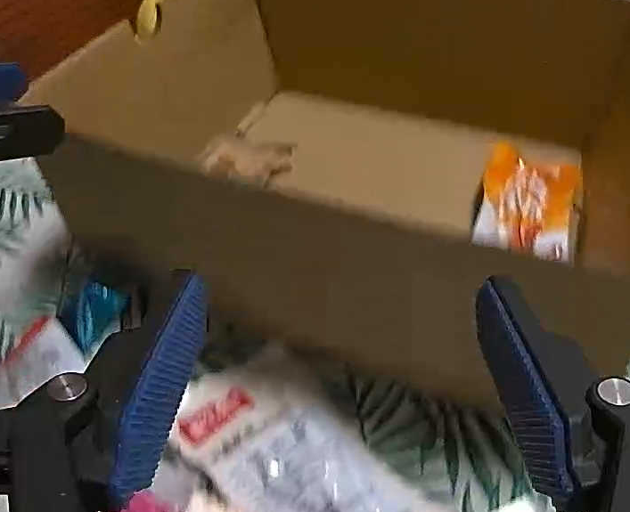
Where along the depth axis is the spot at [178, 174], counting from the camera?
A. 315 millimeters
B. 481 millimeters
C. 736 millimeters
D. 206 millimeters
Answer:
D.
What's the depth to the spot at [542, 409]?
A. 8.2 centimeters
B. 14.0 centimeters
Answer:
A.
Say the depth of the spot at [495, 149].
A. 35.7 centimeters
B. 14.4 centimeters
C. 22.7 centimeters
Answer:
A.
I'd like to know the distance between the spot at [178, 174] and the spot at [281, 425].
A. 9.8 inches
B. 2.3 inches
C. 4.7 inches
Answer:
C.
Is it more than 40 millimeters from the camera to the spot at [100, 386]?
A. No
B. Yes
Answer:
B.
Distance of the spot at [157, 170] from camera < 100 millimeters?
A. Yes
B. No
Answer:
B.
